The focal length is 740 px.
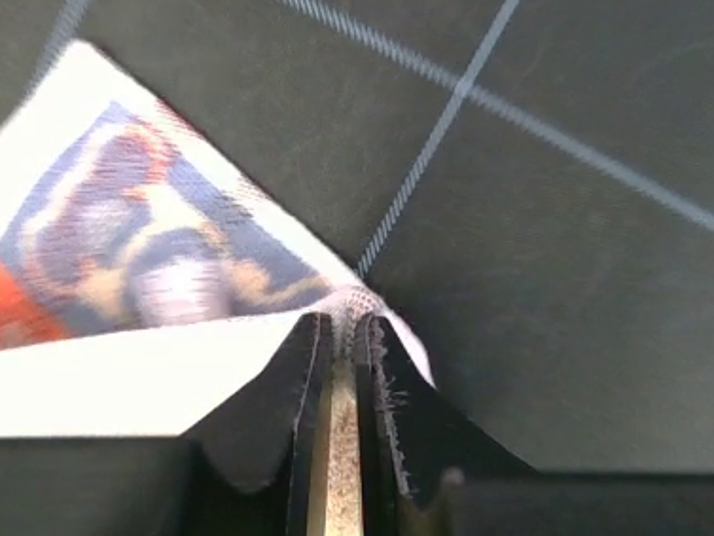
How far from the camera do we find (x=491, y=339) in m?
0.185

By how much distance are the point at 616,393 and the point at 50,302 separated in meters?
0.150

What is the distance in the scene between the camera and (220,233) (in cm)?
19.2

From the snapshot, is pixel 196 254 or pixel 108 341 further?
pixel 196 254

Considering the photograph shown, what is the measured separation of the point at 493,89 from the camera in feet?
0.586

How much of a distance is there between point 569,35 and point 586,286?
0.060 meters

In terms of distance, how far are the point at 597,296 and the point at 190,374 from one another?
0.323 ft

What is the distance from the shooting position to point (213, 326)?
0.568 ft

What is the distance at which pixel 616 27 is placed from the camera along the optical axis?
17.2 centimetres

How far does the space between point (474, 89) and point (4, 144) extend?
0.430ft

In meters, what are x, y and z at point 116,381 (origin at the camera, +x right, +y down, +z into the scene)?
(-0.056, 0.027, 0.174)

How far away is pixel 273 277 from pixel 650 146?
0.097 meters

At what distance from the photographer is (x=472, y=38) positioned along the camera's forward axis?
179 millimetres

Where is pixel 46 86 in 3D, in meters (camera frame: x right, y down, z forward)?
(-0.086, -0.050, 0.203)

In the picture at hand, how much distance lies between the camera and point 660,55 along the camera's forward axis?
0.170 meters

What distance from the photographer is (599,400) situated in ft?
0.595

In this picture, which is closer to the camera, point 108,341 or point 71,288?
point 108,341

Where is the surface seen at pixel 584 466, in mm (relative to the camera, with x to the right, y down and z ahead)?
(56, 49, 184)

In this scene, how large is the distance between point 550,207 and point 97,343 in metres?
0.112

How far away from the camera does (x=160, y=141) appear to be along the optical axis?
196mm
